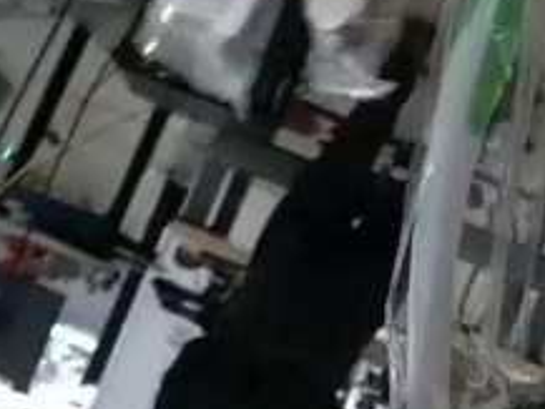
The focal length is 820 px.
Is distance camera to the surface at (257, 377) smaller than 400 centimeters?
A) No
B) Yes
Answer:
B) Yes
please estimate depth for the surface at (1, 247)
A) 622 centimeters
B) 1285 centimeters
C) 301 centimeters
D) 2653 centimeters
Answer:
C) 301 centimeters
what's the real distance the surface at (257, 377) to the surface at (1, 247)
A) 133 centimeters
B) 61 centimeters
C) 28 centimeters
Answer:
A) 133 centimeters
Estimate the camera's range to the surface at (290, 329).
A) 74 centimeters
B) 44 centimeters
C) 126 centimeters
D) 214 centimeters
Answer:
D) 214 centimeters
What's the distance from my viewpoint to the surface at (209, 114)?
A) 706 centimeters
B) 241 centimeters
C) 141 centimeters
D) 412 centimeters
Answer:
B) 241 centimeters
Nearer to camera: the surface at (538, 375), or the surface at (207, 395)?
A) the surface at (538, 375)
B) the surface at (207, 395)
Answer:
B) the surface at (207, 395)
